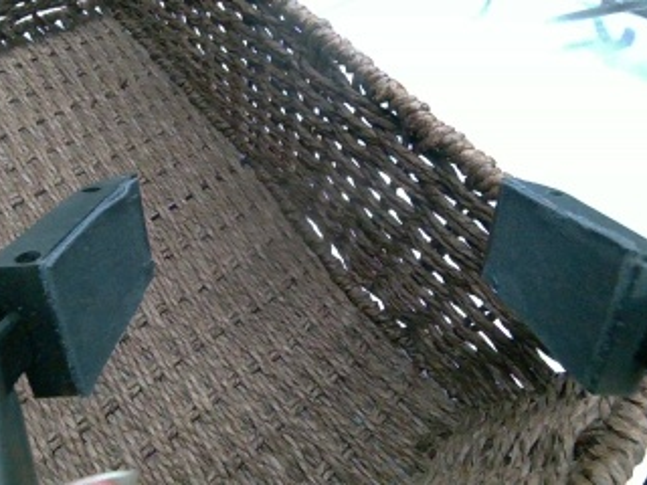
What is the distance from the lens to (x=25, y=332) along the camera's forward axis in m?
0.066

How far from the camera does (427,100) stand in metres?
0.333

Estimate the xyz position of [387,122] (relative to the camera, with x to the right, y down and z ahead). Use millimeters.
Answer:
(22, -42, 156)

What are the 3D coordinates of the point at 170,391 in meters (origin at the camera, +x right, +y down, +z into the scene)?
(-0.069, 0.068, 0.194)

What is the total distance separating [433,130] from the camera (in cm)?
14.1

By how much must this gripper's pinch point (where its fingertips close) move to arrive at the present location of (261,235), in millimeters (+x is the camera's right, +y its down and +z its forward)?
(-32, 1, 136)

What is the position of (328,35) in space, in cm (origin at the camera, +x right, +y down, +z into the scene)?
(0.2, -7.5, 15.9)

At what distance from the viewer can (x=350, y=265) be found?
9.01 inches

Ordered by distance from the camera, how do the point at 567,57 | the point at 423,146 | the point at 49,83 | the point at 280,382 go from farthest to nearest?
the point at 567,57
the point at 49,83
the point at 280,382
the point at 423,146

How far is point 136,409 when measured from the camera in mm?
188

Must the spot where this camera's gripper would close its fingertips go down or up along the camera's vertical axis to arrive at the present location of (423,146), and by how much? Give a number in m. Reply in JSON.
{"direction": "up", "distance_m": 0.027}

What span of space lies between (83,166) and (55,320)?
21.4cm

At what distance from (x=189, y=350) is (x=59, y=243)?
14.8 cm

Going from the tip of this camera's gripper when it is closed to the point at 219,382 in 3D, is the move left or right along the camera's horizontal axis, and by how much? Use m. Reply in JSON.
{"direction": "left", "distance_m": 0.045}

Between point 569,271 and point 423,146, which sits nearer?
point 569,271

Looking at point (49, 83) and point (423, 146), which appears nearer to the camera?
point (423, 146)

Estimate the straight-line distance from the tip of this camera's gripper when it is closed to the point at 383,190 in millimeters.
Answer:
77

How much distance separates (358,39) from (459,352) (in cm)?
27.0

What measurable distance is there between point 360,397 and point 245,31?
17.8 centimetres

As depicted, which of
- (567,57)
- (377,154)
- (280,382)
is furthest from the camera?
(567,57)

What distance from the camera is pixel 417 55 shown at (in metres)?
0.359

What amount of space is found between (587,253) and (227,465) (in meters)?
0.165

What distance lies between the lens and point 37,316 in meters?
0.065

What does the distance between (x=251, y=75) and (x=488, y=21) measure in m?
0.288

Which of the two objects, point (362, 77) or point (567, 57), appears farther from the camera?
point (567, 57)

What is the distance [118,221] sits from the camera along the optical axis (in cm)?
8.5

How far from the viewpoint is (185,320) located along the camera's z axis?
0.212 metres
